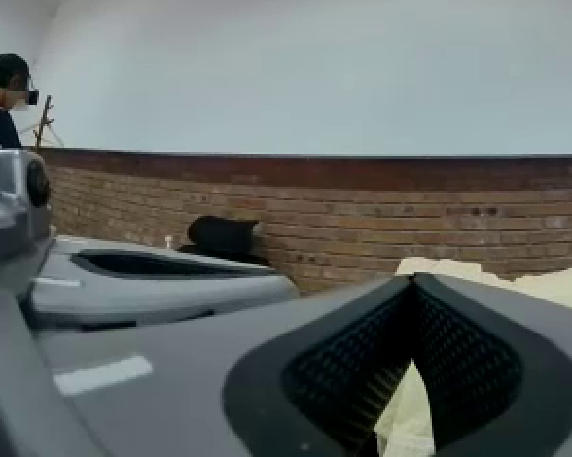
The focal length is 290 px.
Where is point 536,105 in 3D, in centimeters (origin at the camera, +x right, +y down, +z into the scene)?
(94.2, -43.4, 78.2)

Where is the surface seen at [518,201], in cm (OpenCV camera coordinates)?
(93.7, -5.7, 97.0)

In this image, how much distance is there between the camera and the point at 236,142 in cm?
147.1

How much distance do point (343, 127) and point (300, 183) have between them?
0.374 meters

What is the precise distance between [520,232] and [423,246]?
1.404 ft

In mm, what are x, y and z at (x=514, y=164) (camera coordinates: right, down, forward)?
(933, -221, 958)

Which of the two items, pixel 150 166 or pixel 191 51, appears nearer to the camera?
pixel 191 51

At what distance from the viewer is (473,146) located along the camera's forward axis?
934mm

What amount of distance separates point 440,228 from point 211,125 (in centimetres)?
123.8

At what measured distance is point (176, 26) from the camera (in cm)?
173.6

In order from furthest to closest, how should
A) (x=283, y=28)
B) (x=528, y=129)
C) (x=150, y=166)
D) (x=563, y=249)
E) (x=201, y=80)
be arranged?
(x=150, y=166), (x=201, y=80), (x=283, y=28), (x=563, y=249), (x=528, y=129)

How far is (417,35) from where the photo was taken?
995 mm

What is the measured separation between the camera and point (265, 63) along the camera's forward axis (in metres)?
1.380

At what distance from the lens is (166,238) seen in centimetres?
193.1

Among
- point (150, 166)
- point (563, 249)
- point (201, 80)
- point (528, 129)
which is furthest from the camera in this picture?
point (150, 166)

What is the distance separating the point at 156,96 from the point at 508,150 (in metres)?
1.960

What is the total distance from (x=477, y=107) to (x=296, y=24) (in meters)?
1.002

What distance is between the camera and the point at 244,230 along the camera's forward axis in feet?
4.592

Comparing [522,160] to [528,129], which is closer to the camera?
[528,129]

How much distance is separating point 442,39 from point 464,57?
0.429ft

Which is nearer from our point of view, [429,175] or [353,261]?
[429,175]

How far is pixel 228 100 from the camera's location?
4.900 ft

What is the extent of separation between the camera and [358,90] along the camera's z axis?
1148 millimetres
